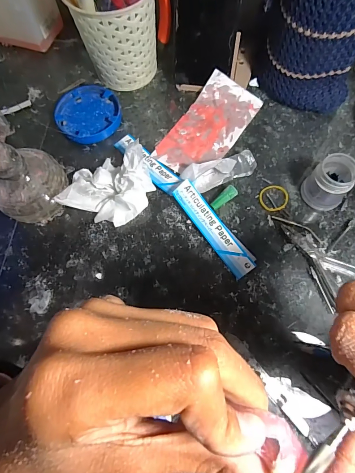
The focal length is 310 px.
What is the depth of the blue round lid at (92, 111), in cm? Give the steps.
Endpoints: (53, 115), (122, 115)
Physical size: about 8.7 cm
Apparent size = 122 - 53 = 69 px
Distance from the camera = focal length * physical size / apparent size = 310 * 8.7 / 69 = 39.1 cm
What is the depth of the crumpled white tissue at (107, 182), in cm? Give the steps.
Endpoints: (53, 200), (143, 153)
Physical size: about 11.1 cm
Apparent size = sqrt((143 - 53)^2 + (200 - 153)^2) = 102 px
Distance from the camera = focal length * physical size / apparent size = 310 * 11.1 / 102 = 33.7 cm
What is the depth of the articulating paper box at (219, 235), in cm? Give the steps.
Endpoints: (178, 184), (249, 272)
Physical size: about 12.0 cm
Apparent size = sqrt((249 - 178)^2 + (272 - 184)^2) = 113 px
Distance from the camera = focal length * physical size / apparent size = 310 * 12.0 / 113 = 32.9 cm
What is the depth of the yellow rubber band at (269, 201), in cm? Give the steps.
Endpoints: (257, 198), (289, 198)
Physical size: about 3.5 cm
Apparent size = 289 - 257 = 32 px
Distance from the camera = focal length * physical size / apparent size = 310 * 3.5 / 32 = 33.9 cm
